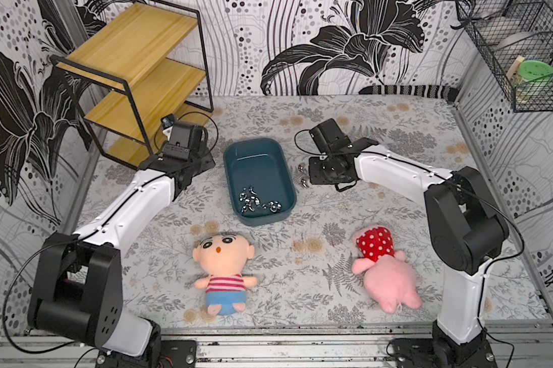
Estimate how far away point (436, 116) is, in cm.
118.4
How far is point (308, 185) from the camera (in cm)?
101.7
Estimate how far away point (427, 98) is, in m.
1.235
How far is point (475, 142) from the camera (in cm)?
117.1
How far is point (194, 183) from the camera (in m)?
1.026
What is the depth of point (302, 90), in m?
1.264
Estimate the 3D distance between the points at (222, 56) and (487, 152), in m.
0.868
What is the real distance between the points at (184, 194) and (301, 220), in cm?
32.3
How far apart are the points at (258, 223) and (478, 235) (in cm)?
53.5
